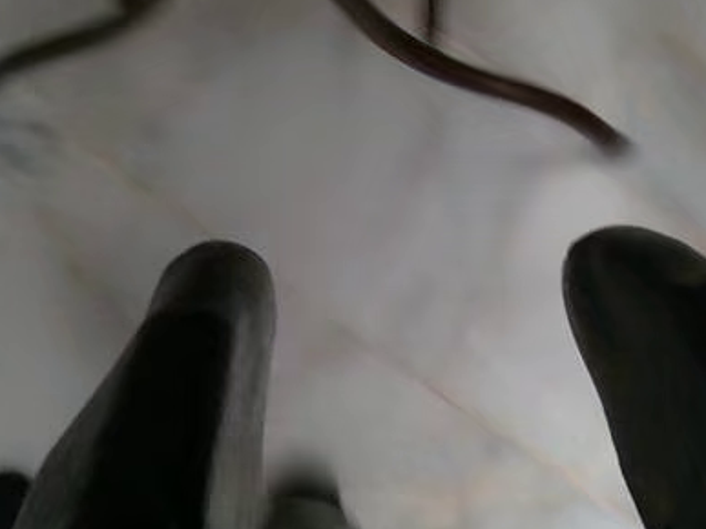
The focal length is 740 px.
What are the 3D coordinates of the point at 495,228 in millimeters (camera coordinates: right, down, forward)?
(129, -33, 680)

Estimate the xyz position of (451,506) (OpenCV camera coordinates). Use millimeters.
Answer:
(84, 209, 652)

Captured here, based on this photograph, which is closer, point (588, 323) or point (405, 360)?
point (588, 323)

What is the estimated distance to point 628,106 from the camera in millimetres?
723

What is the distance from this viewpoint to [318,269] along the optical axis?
0.676m

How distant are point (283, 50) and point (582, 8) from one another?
1.039 feet

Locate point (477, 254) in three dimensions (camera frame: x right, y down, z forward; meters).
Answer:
(0.112, -0.010, 0.678)

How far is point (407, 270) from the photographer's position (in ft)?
2.217

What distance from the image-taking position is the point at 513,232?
2.231 ft

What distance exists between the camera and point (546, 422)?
0.660 metres

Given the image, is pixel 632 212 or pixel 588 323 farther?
pixel 632 212

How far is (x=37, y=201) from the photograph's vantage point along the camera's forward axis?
687mm

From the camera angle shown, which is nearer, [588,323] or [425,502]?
[588,323]

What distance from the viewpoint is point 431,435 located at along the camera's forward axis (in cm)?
65.8

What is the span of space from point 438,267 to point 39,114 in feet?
1.398

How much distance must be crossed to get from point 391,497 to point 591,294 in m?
0.592

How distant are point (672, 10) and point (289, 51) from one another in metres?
0.410

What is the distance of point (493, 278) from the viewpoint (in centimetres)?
67.5

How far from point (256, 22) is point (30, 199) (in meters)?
0.282

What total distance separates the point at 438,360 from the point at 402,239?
0.372 ft

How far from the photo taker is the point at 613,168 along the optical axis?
696 mm
